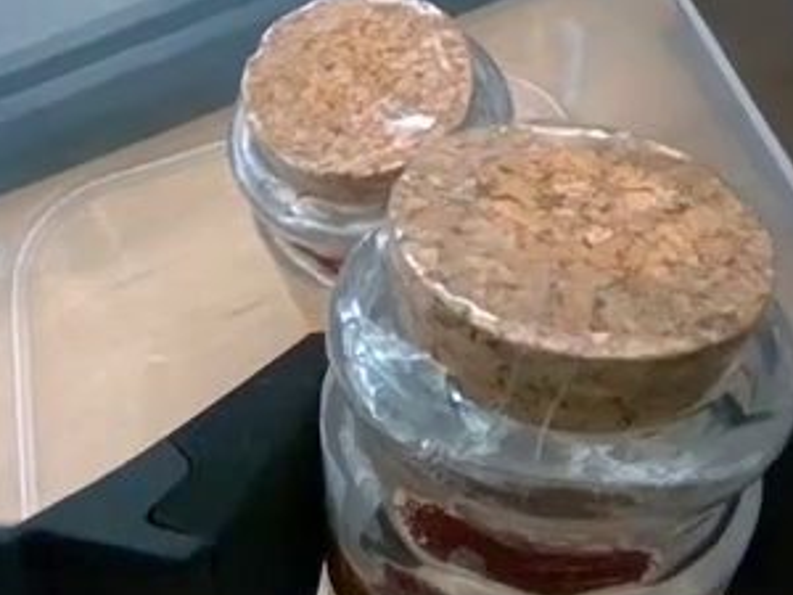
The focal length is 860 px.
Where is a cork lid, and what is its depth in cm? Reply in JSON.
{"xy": [580, 255], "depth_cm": 6.9}
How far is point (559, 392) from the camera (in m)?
0.06
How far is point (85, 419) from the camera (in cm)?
16.7
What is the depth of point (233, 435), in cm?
7.5
